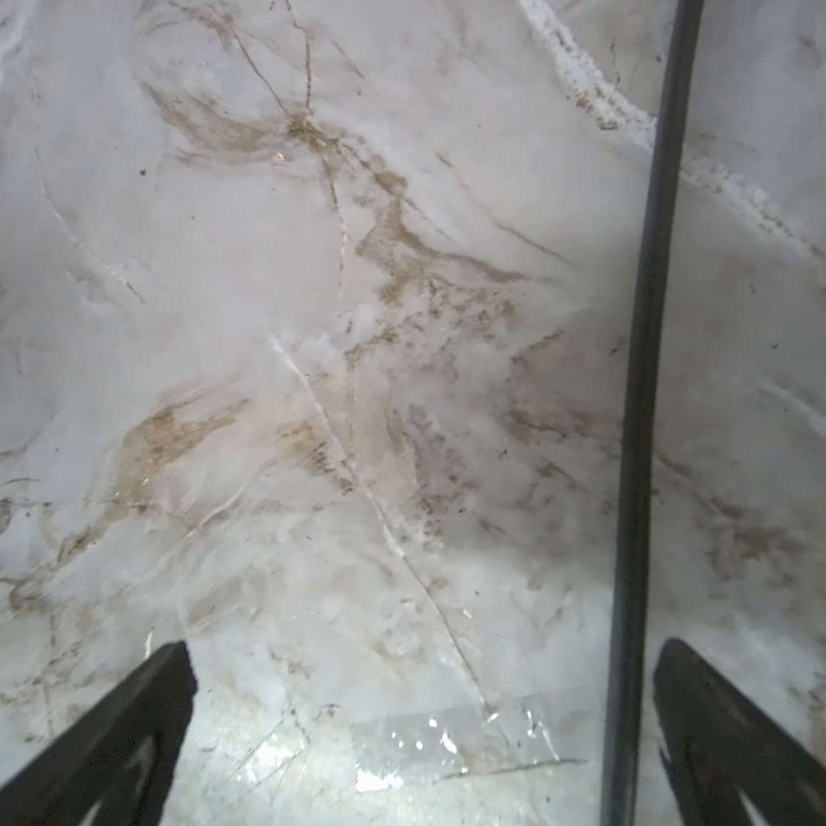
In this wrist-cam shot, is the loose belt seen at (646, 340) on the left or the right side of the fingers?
Right.
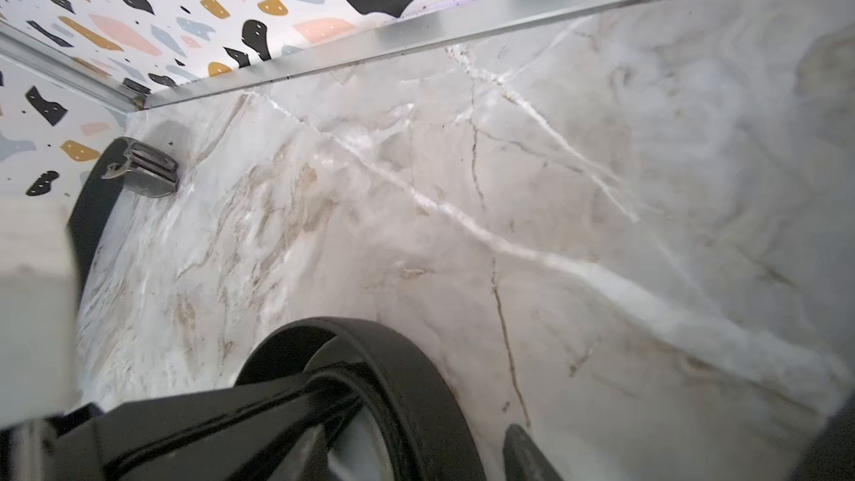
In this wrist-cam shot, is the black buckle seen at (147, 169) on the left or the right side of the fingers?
Left.
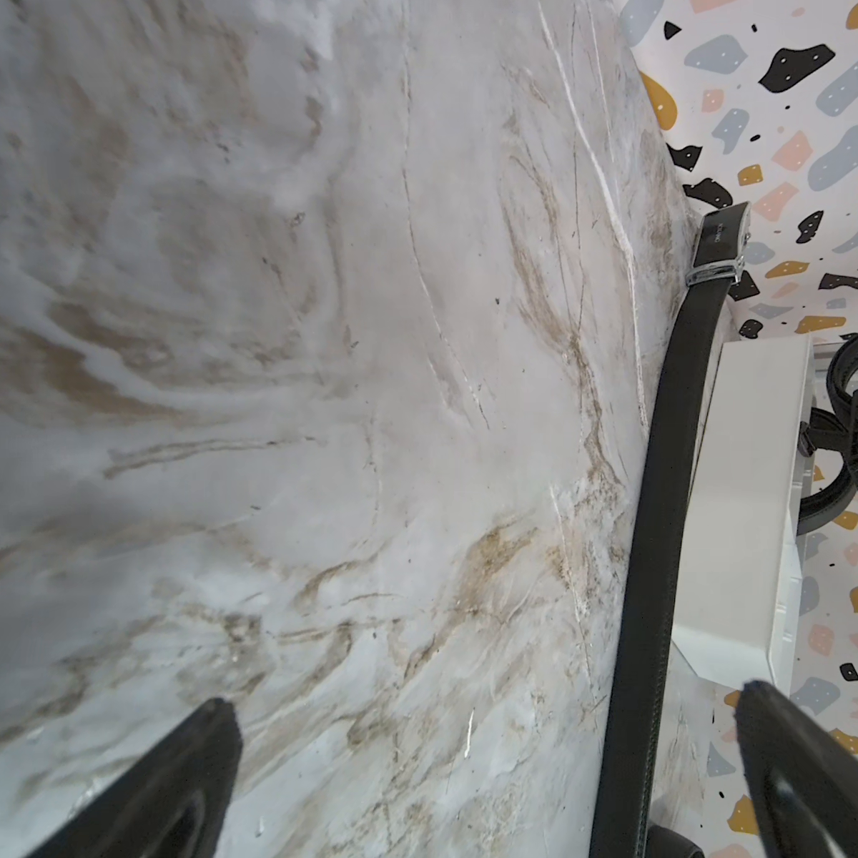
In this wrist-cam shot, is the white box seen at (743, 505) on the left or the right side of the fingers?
Right.
